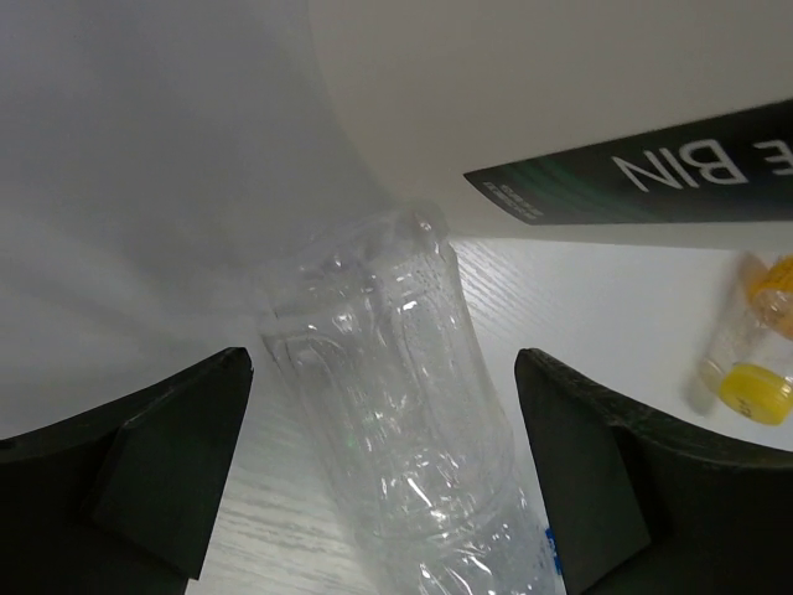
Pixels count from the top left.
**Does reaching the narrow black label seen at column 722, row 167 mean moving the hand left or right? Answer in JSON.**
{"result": "right"}

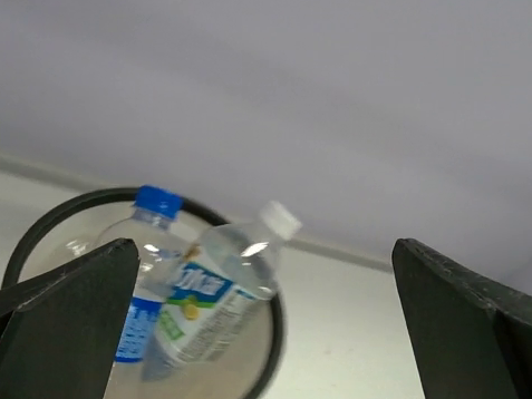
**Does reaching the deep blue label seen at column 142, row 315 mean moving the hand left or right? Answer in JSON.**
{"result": "left"}

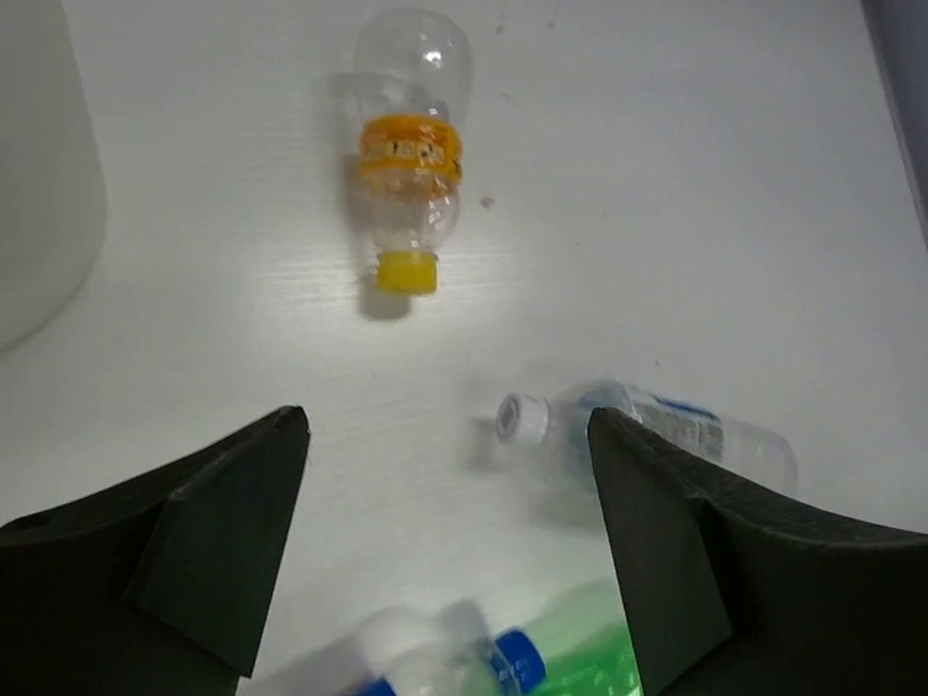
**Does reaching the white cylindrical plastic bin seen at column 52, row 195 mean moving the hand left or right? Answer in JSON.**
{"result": "left"}

